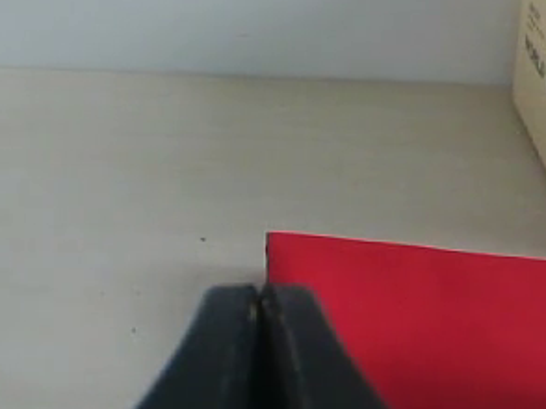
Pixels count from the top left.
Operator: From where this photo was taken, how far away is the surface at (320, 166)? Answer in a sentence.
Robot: The surface at (320, 166) appears at a camera distance of 22.8 inches.
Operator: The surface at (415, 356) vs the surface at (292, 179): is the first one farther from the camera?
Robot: No
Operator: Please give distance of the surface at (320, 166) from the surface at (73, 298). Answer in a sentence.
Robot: The straight-line distance between the surface at (320, 166) and the surface at (73, 298) is 7.5 inches.
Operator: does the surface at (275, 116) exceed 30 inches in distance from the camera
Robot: No
